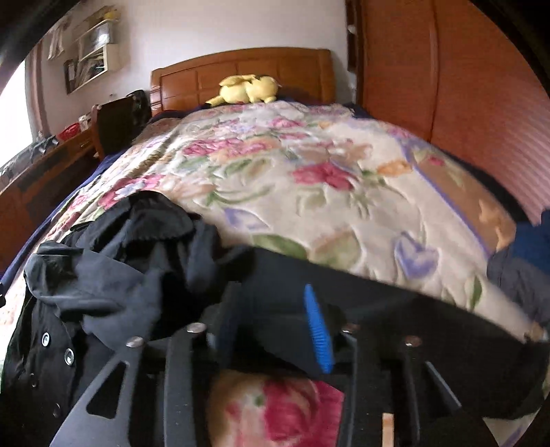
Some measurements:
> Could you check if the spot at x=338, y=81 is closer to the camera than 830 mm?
no
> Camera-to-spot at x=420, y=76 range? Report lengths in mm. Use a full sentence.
Along the camera's viewing axis, the spot at x=420, y=76 is 575 mm out.
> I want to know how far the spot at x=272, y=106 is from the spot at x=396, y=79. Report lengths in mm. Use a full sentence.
Going straight from the spot at x=272, y=106 to the spot at x=396, y=79 covers 908 mm.
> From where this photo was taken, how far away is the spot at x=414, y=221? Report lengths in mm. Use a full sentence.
The distance between the lens and the spot at x=414, y=221 is 349 mm.
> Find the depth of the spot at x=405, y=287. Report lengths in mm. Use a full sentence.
From the viewpoint of this photo, the spot at x=405, y=287 is 236 mm away.
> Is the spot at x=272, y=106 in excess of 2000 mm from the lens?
no
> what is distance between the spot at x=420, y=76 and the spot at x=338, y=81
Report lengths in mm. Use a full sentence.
The spot at x=420, y=76 and the spot at x=338, y=81 are 1242 mm apart.
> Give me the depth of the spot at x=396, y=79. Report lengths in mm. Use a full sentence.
The distance between the camera and the spot at x=396, y=79 comes out to 757 mm.
